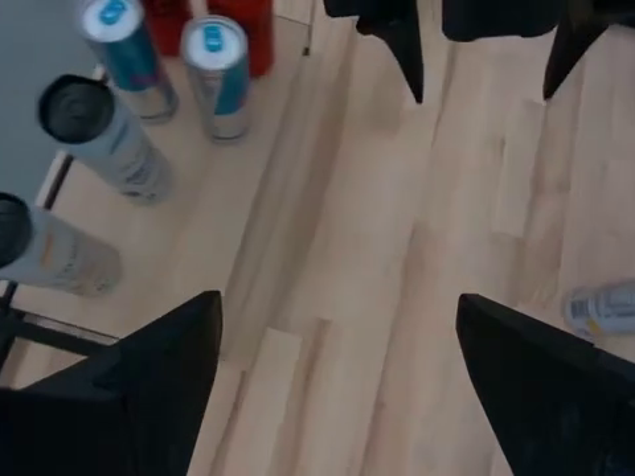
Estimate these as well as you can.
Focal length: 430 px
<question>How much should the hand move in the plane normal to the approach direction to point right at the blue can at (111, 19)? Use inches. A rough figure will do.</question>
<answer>The gripper should go 7 inches to the left and 4 inches up.</answer>
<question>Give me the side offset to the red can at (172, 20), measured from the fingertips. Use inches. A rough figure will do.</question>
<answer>6 inches to the left.</answer>
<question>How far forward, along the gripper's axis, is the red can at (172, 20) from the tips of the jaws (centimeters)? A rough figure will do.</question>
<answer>Something like 39 centimeters.</answer>
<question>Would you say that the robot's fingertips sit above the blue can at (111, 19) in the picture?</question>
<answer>No.</answer>
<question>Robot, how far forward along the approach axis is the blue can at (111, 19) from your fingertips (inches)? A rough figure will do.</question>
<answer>The blue can at (111, 19): 11 inches.</answer>
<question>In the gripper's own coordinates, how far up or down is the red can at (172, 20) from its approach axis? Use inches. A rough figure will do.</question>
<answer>The TCP, moving up or down in the gripper's own frame to center on the red can at (172, 20), needs to go 5 inches up.</answer>
